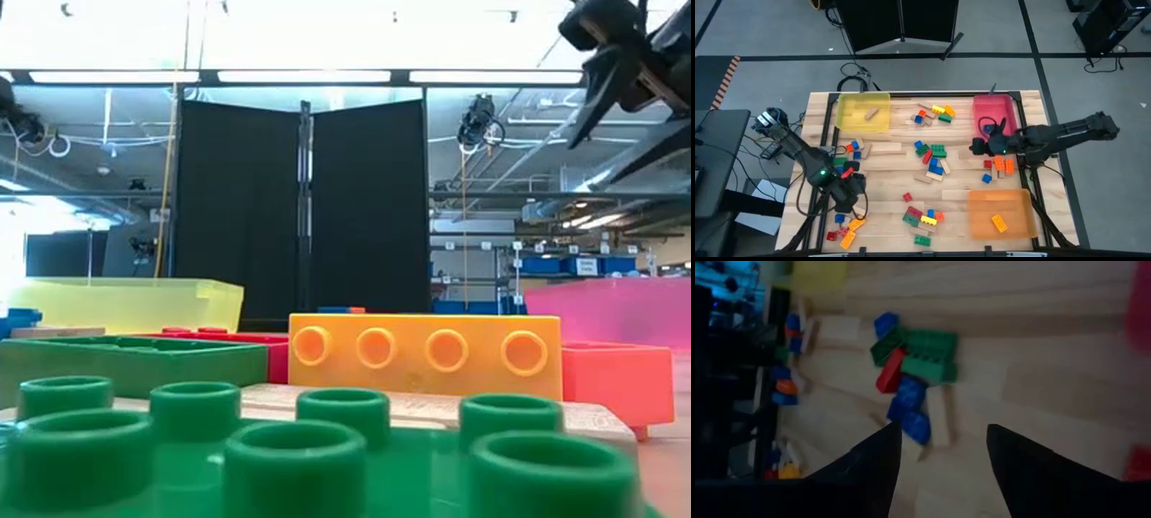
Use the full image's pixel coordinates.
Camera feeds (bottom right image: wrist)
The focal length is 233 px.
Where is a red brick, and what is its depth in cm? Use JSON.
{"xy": [887, 372], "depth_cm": 31.3}
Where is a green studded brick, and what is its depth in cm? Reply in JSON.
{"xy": [930, 354], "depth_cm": 28.4}
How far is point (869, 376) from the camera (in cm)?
38.6
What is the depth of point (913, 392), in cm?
29.9
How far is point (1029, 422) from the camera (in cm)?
23.3
